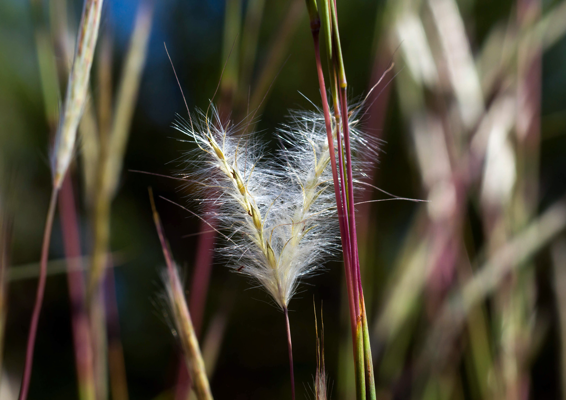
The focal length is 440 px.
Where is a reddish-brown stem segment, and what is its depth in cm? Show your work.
Position in the image: (335, 179)
Endpoints: (319, 22), (353, 335)
Apparent span = sqrt((353 - 319)**2 + (335 - 22)**2) = 315 px
Actual span ~ 5.0 cm
Distance = focal length * actual span / apparent span = 440 * 5.0 / 315 = 7.0 cm
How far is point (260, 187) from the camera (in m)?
0.093
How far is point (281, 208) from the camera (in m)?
0.091
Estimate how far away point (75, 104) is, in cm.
8.8
